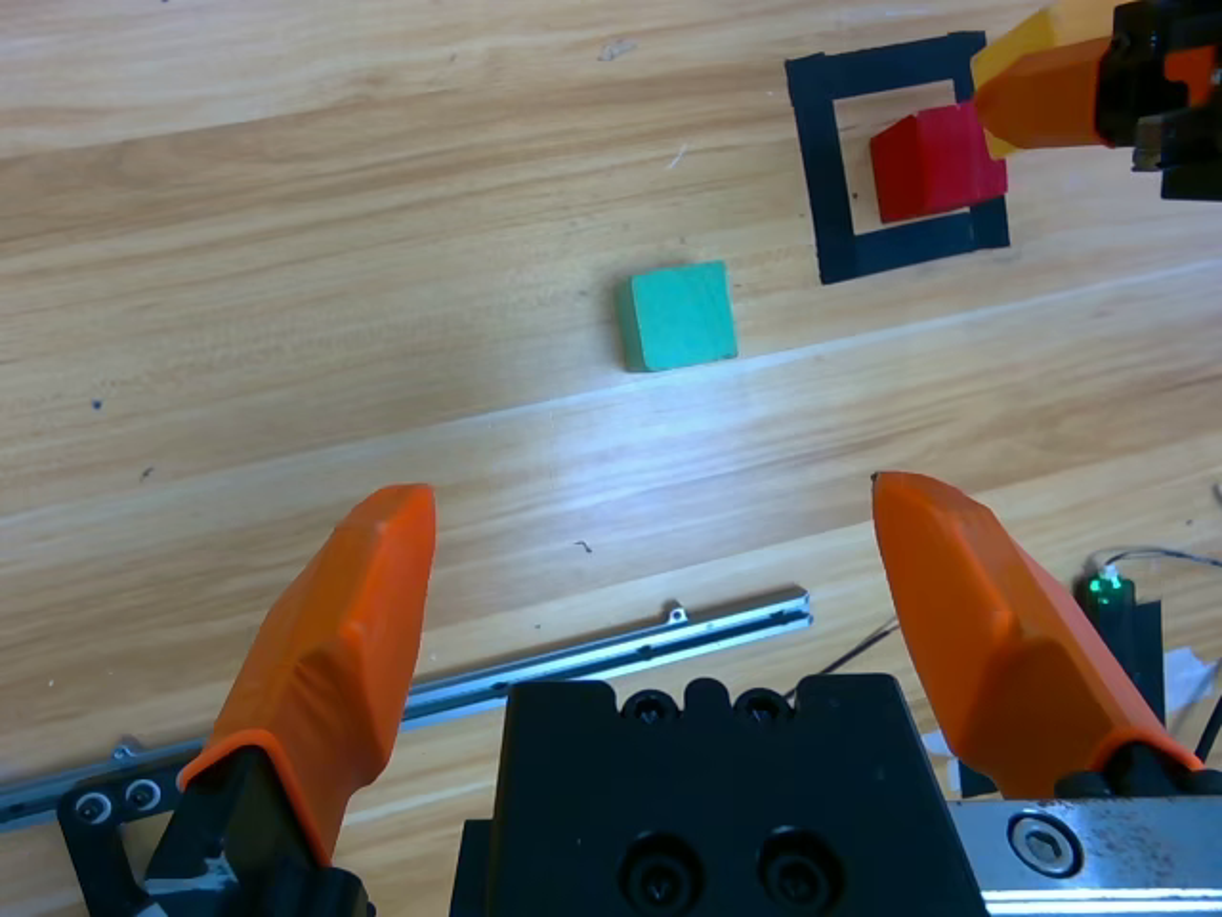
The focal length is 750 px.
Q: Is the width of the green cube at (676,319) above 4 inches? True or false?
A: False.
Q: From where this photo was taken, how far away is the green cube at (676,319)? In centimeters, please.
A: 30.7 centimeters.
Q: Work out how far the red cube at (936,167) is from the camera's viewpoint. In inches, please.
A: 12.5 inches.
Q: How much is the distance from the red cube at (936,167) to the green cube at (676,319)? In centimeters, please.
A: 13.1 centimeters.
